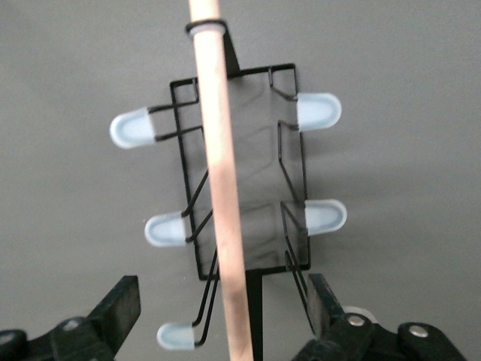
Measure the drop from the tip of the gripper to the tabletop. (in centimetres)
16.7 centimeters.
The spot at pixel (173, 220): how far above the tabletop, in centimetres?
15.3 centimeters.
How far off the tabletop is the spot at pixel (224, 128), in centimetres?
17.4 centimeters.
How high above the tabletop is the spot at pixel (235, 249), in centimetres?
17.4 centimeters.
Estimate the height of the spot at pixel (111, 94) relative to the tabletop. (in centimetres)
0.0 centimeters.
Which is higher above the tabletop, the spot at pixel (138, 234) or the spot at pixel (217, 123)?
The spot at pixel (217, 123).
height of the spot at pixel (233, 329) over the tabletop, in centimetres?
17.4 centimeters.
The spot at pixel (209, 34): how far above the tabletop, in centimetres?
17.5 centimeters.
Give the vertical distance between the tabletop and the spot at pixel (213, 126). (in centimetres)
17.5 centimeters.
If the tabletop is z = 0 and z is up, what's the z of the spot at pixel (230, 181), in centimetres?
17.3 centimeters.
